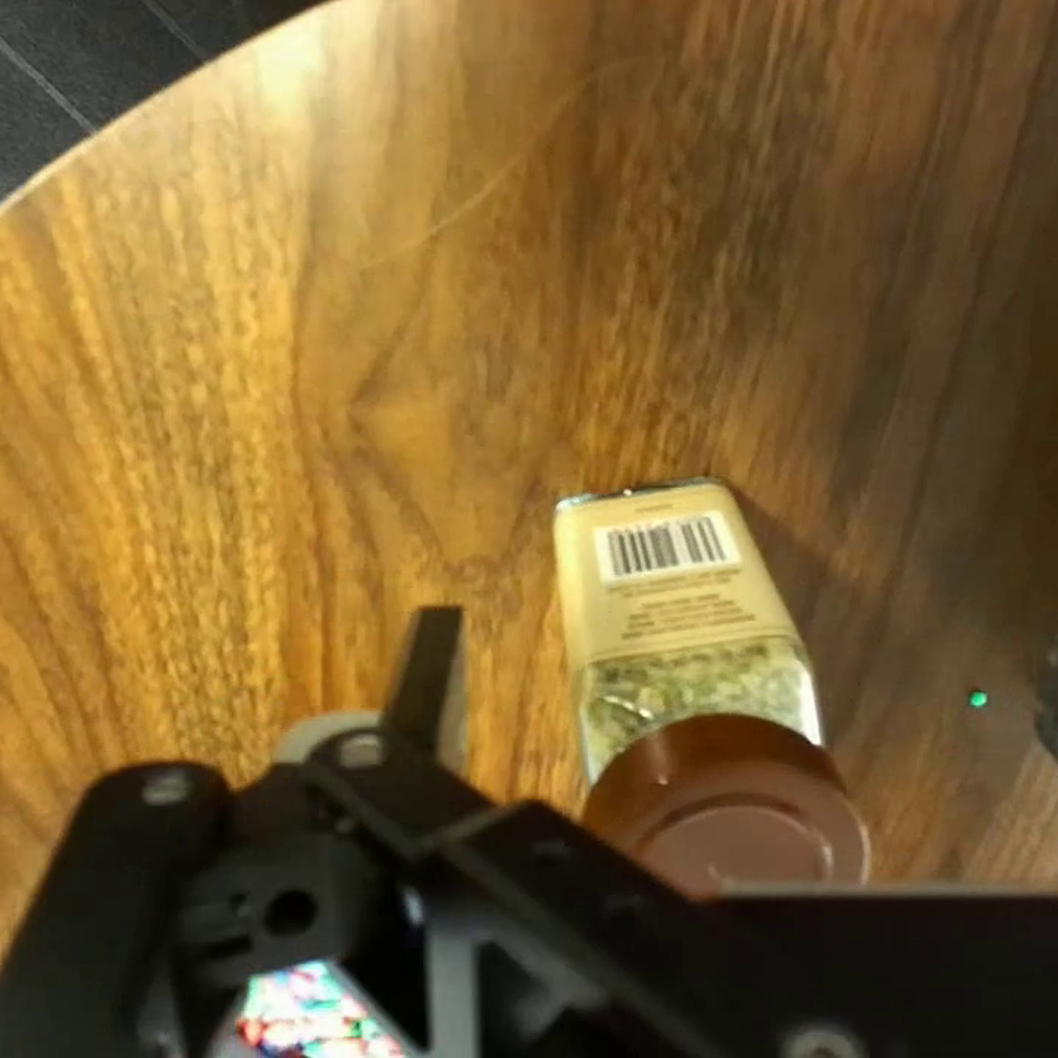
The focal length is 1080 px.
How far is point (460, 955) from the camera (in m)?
0.10
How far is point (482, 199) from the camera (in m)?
0.23
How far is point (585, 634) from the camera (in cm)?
20.3
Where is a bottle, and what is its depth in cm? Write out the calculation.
Position in the image: (691, 632)
Edge pixels: (574, 703), (812, 677)
Apparent span = √((812 - 574)² + (703 - 677)²) = 239 px
Physical span ≈ 4.1 cm
Distance = focal length · physical span / apparent span = 1080 · 4.1 / 239 = 18.5 cm
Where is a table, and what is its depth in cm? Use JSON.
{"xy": [394, 322], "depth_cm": 23.6}
